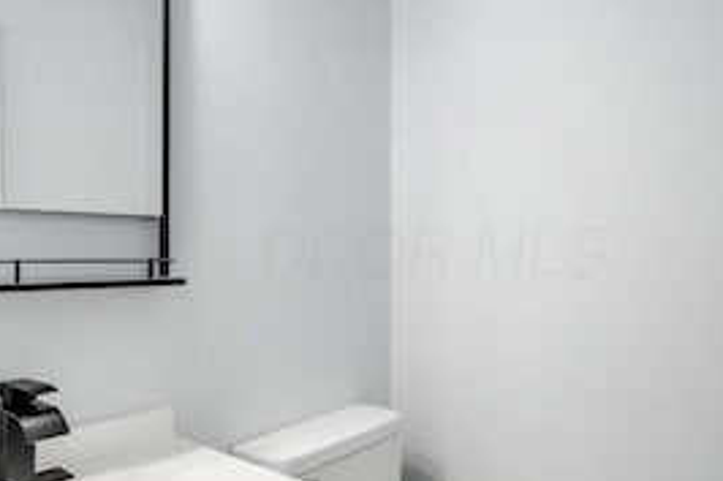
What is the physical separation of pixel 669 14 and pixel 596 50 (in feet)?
0.56

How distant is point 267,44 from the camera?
149cm

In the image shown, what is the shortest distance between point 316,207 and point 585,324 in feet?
2.44

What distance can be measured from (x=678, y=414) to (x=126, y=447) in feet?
3.76

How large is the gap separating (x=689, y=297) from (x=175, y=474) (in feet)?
3.59

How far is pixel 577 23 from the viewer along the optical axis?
139cm

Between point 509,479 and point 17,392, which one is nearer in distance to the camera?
point 17,392

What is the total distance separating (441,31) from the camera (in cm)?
168

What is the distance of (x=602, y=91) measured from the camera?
135 centimetres

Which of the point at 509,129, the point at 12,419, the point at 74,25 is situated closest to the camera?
the point at 12,419

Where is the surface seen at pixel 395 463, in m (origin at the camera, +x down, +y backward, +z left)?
(0.57, -1.53, -0.11)

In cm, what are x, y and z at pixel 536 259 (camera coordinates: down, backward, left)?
(5, -148, -46)

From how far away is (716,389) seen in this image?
3.88 feet

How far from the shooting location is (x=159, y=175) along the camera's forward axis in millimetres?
1304

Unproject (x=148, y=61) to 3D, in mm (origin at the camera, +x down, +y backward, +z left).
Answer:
(-365, -1306, 415)

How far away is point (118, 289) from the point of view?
49.4 inches

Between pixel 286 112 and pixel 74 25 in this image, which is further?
pixel 286 112

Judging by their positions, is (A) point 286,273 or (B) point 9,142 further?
(A) point 286,273

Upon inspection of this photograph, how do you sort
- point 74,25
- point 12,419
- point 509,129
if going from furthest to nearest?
point 509,129
point 74,25
point 12,419

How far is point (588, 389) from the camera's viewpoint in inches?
54.2

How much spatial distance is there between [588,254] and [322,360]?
74cm

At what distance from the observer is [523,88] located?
1.50 m

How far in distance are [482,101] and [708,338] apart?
2.64 ft
